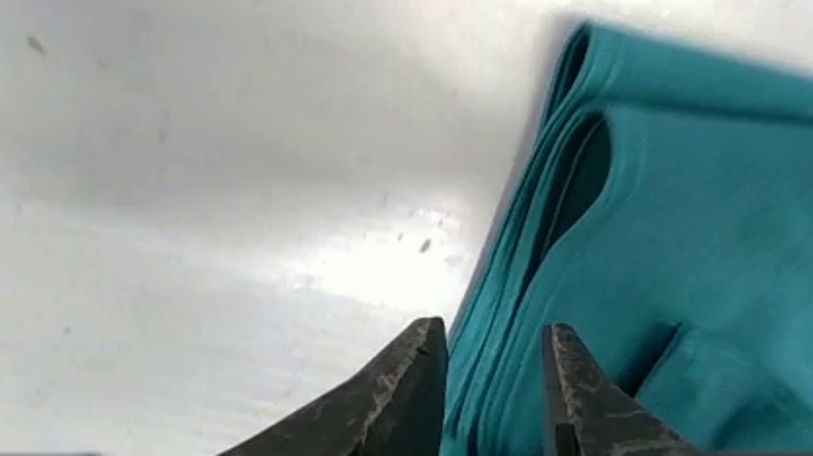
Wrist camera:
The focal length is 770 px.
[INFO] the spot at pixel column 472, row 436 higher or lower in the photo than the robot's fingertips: lower
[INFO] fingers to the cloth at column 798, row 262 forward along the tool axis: 6.0 cm
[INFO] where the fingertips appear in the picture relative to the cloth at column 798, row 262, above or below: below
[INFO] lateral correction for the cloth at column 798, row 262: right
